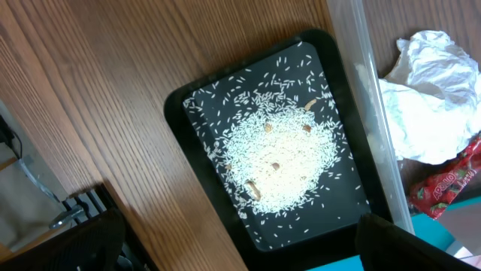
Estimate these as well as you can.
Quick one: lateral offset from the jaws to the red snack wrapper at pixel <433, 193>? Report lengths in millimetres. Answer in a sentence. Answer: To line the gripper up with the red snack wrapper at pixel <433, 193>, it needs to move 220 mm right.
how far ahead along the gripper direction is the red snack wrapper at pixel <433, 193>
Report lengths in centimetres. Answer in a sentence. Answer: Projected onto the approach axis, the distance from the fingertips to the red snack wrapper at pixel <433, 193> comes to 15.1 cm.
